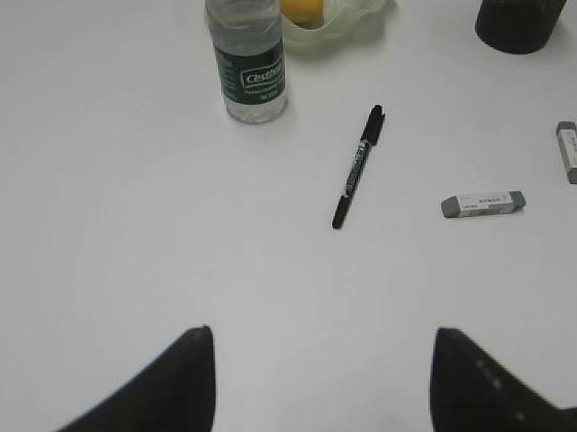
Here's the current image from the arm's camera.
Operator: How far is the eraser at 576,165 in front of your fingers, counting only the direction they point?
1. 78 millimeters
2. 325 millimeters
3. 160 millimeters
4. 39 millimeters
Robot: 2. 325 millimeters
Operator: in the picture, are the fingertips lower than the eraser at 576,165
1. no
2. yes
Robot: 2. yes
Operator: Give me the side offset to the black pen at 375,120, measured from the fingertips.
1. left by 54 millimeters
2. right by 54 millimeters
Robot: 2. right by 54 millimeters
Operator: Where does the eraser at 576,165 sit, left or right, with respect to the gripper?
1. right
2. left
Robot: 1. right
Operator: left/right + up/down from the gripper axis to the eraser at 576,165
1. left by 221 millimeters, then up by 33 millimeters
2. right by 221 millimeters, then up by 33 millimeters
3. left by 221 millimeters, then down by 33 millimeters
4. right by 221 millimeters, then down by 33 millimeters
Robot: 4. right by 221 millimeters, then down by 33 millimeters
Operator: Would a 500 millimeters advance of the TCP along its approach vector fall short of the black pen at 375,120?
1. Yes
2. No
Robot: 2. No
